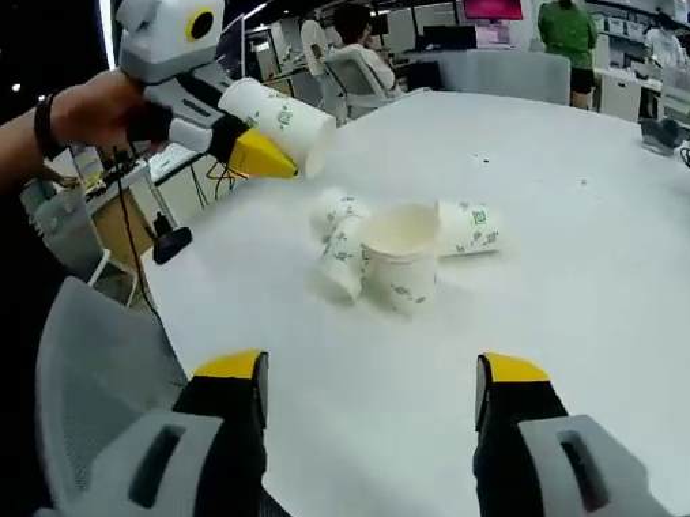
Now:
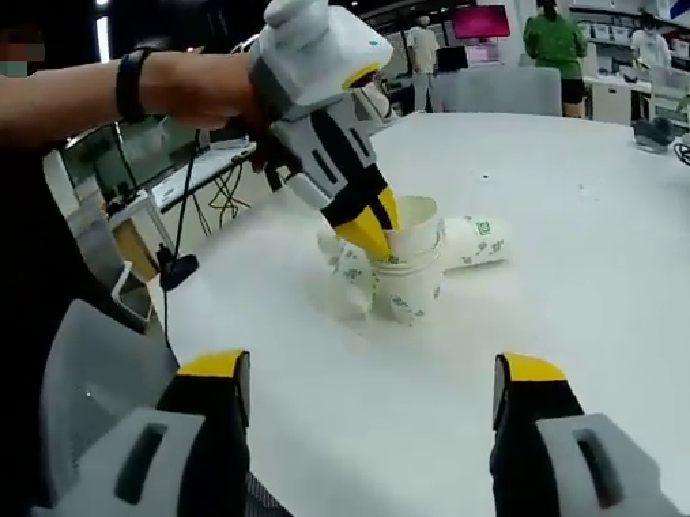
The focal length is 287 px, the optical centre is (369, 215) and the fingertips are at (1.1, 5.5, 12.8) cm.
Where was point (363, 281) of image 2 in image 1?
[353, 265]
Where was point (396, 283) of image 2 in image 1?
[388, 271]
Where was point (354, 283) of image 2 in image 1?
[343, 266]
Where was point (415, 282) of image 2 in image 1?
[407, 271]
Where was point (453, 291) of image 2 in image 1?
[445, 280]
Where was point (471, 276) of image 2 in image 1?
[464, 265]
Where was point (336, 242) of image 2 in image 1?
[329, 222]
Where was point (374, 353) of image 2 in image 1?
[363, 338]
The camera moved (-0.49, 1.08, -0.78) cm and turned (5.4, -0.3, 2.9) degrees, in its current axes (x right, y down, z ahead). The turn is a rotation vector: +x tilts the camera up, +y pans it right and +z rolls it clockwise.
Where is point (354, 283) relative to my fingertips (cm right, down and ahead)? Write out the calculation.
In image 1: (343, 266)
Lens distortion: too large to triangulate
Depth by eye ~ 29.9 cm
Right of the camera ~ -1.6 cm
Down from the camera ~ 7.3 cm
From the fingertips = (right, down, depth) - fingertips = (-1.6, 7.3, 29.9) - (1.1, 5.5, 12.8) = (-2.7, 1.8, 17.1) cm
Between the fingers? no
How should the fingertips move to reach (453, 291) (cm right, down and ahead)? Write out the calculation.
In image 1: (445, 280)
Lens distortion: too large to triangulate
Depth by eye ~ 32.1 cm
Right of the camera ~ 10.0 cm
Down from the camera ~ 9.1 cm
From the fingertips = (right, down, depth) - fingertips = (10.0, 9.1, 32.1) - (1.1, 5.5, 12.8) = (8.9, 3.6, 19.3) cm
Between the fingers? no
